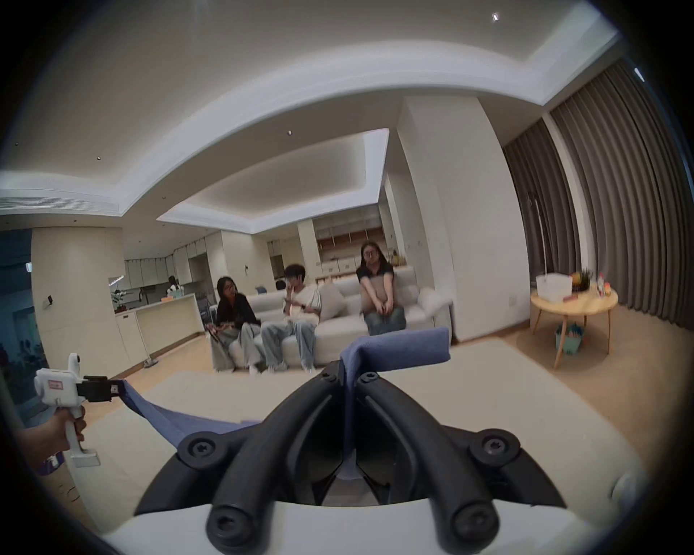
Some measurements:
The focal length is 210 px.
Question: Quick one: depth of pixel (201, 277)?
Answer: It's about 502.5 centimeters away.

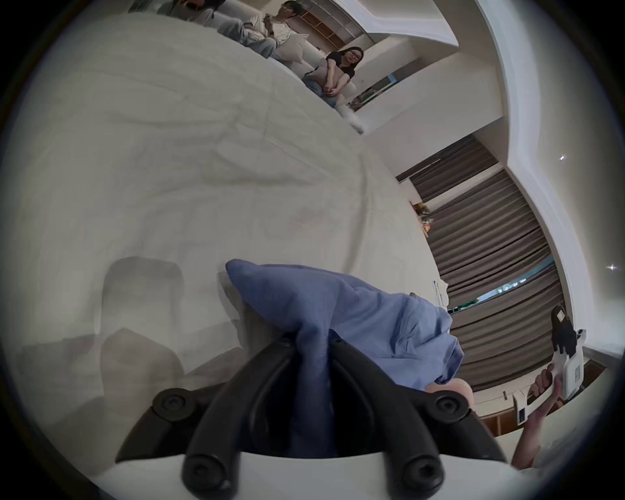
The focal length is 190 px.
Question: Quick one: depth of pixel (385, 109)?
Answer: It's about 156.1 centimeters away.

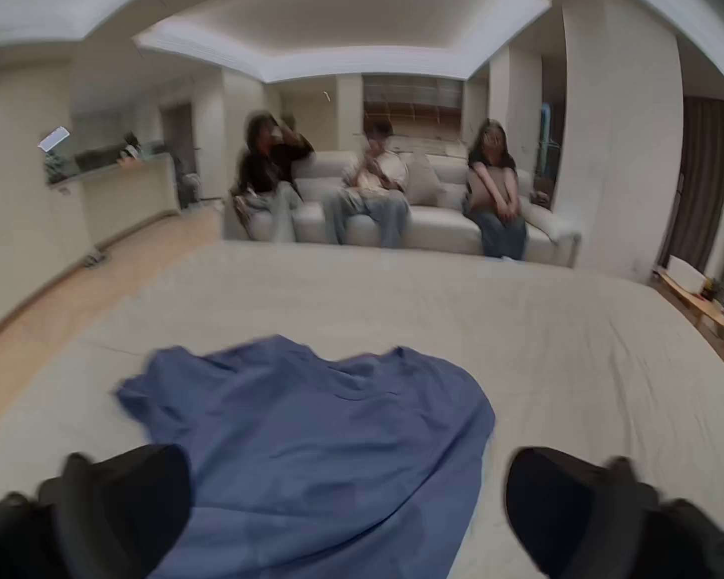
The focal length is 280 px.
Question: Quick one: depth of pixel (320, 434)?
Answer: It's about 33.4 centimeters away.

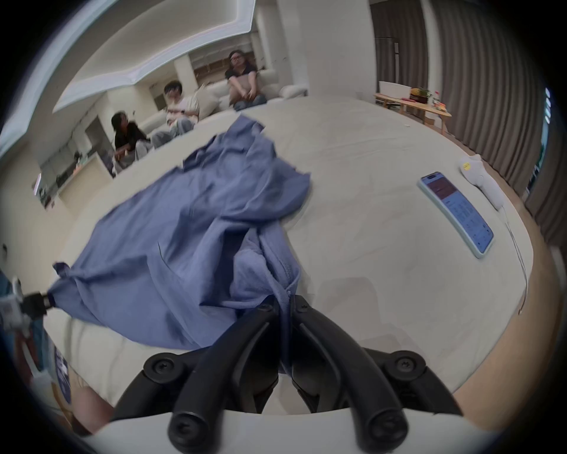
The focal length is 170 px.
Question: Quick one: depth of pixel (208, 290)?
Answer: It's about 12.4 centimeters away.

